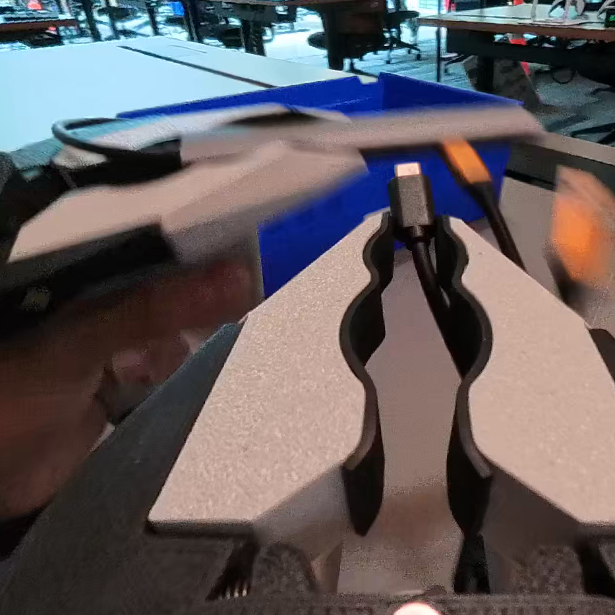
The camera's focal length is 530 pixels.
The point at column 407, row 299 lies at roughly 37.4 centimetres from the camera.
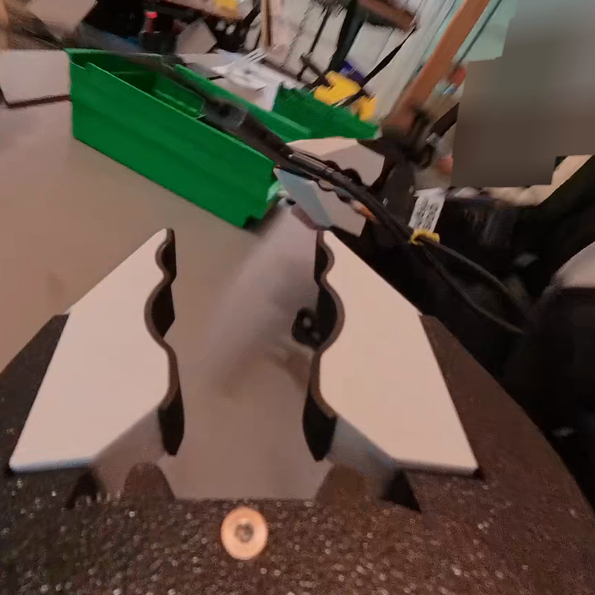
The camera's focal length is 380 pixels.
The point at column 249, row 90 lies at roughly 118.3 centimetres from the camera.
